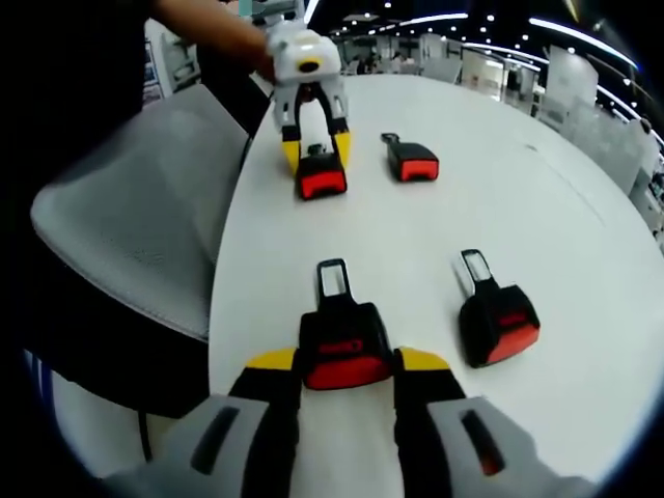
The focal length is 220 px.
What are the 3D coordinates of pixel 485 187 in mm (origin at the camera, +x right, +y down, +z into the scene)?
(183, -84, 224)

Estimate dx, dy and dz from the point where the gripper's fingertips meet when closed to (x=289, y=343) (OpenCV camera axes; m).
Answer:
(-0.038, -0.001, 0.010)

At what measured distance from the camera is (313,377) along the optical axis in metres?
0.100

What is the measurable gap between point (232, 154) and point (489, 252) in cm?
42.5

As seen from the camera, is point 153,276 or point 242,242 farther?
point 242,242

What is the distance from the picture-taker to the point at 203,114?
0.281 meters

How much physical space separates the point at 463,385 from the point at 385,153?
29.4 centimetres

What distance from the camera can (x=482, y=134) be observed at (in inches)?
13.72

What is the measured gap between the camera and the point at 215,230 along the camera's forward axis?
248 mm

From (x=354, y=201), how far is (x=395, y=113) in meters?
0.367

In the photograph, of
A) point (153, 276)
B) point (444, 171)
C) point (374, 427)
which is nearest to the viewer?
point (374, 427)

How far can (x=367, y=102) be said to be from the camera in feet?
1.736

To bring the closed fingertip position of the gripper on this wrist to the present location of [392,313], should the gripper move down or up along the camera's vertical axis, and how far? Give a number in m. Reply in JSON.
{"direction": "up", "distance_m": 0.021}

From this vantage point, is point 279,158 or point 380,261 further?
point 279,158

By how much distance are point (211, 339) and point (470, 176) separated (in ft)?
1.098

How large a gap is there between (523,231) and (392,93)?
0.714 metres

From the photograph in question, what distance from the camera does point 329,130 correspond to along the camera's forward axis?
24.2 cm

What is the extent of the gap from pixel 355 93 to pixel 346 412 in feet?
2.835

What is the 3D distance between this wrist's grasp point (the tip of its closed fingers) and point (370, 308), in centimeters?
3.2

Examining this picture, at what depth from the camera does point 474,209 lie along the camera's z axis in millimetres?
200

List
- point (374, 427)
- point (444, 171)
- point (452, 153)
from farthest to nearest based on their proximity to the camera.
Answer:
point (452, 153), point (444, 171), point (374, 427)

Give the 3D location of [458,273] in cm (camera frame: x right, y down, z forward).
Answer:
(9.3, 1.5, 15.5)

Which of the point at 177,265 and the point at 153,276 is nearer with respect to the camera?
the point at 153,276

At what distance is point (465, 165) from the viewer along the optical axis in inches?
10.18

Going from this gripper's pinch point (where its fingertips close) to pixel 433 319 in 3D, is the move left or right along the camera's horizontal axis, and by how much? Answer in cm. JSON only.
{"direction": "right", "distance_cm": 6.0}

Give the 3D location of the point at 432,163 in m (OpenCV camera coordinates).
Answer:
(0.102, -0.101, 0.213)

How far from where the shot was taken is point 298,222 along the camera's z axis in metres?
0.210
